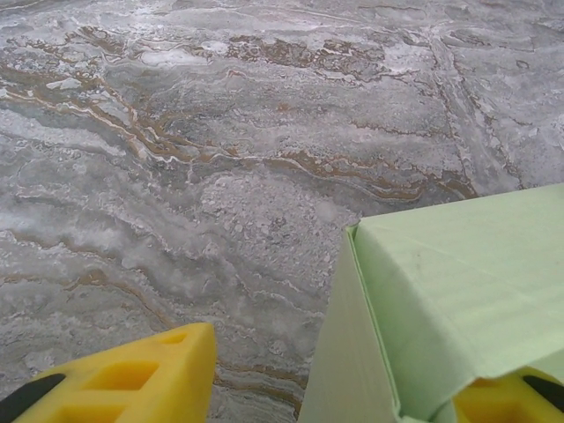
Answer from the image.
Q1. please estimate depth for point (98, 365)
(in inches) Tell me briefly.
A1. The camera is separated from point (98, 365) by 2.6 in.

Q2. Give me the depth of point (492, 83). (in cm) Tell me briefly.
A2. Point (492, 83) appears at a camera distance of 27.9 cm.

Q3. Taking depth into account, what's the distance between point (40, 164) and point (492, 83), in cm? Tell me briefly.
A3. The distance from point (40, 164) to point (492, 83) is 31.8 cm.

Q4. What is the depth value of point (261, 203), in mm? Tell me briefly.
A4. The estimated depth of point (261, 203) from the camera is 179 mm.

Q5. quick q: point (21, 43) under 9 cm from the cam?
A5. no

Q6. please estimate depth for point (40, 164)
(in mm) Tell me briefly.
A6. Point (40, 164) has a depth from the camera of 163 mm.

